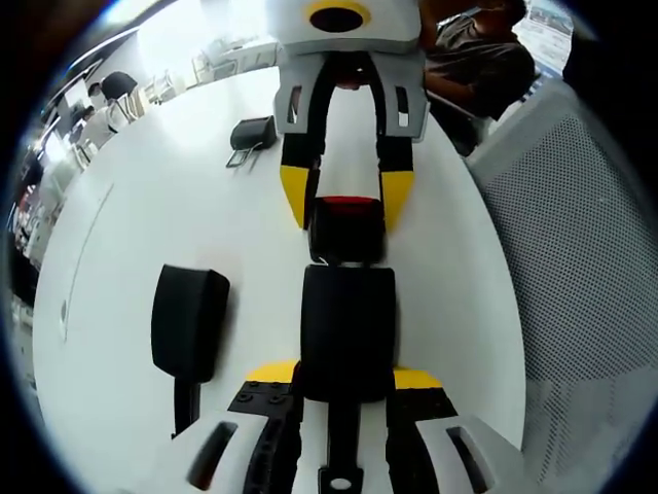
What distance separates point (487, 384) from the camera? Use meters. 0.11 meters
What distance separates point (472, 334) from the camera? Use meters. 0.13 meters
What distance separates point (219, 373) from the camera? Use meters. 0.11 meters
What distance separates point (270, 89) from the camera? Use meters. 0.30 meters
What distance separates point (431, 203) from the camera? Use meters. 0.18 meters
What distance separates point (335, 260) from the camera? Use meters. 0.14 meters
